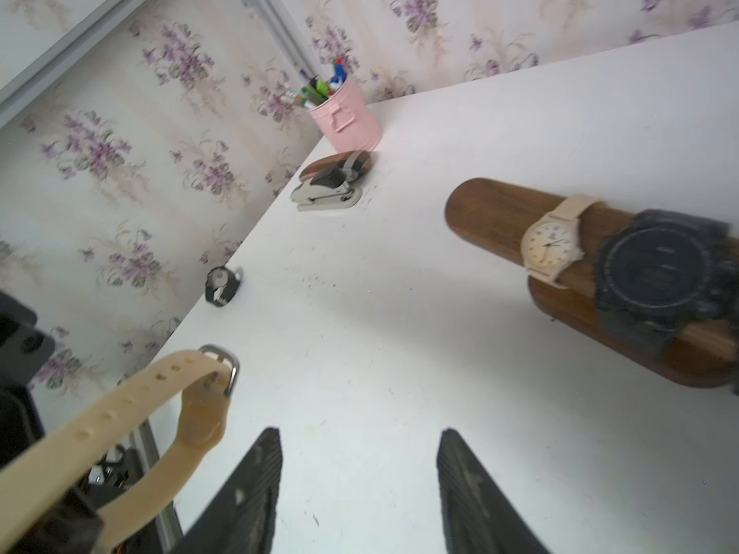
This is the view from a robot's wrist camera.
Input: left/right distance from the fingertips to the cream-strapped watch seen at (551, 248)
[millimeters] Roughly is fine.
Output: Right 121 millimeters.
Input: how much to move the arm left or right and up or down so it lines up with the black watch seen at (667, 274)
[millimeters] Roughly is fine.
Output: Right 150 millimeters; up 13 millimeters.
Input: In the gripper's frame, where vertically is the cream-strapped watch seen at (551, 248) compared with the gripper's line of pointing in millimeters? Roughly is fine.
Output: Up 5 millimeters.
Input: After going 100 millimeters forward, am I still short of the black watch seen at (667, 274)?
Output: No.
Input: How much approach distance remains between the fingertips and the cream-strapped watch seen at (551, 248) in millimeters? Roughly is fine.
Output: Around 123 millimeters.
